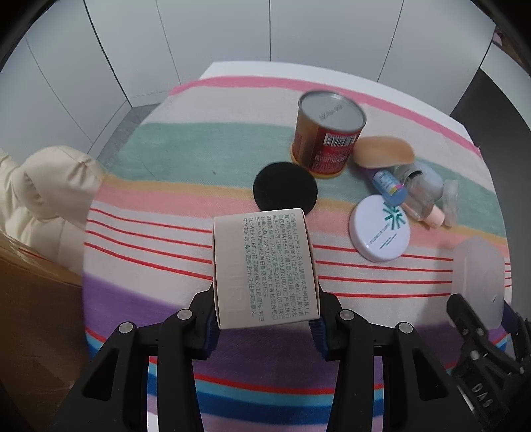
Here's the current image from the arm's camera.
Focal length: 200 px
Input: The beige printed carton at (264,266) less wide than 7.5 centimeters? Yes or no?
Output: yes
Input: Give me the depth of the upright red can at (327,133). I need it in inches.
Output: Approximately 5.1 inches.
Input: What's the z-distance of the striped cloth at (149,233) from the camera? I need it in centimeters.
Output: That's 16.2 centimeters.
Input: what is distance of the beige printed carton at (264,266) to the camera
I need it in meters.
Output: Roughly 0.082 meters.
